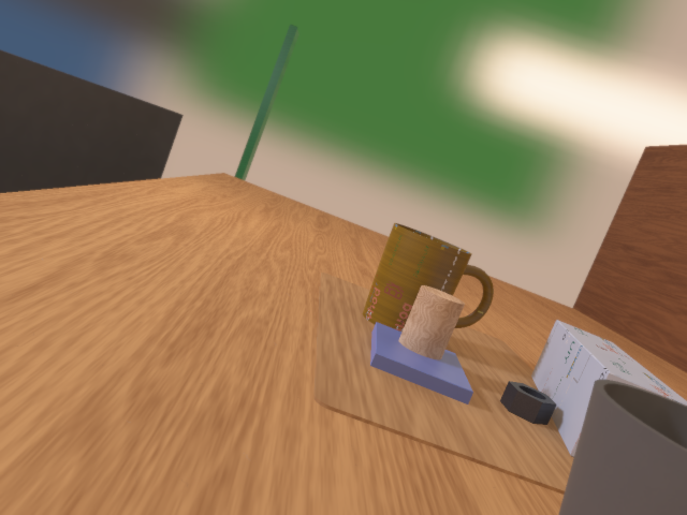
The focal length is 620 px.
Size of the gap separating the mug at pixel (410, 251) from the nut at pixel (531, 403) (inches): 4.1 inches
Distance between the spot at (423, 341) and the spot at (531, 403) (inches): 3.5 inches
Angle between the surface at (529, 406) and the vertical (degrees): 0°
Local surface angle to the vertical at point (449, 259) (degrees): 1°
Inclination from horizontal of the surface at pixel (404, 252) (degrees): 88°
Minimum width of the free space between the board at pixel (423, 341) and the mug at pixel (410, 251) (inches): 0.9 inches
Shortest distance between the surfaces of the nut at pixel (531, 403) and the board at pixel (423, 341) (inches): 1.3 inches
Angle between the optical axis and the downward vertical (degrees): 83°
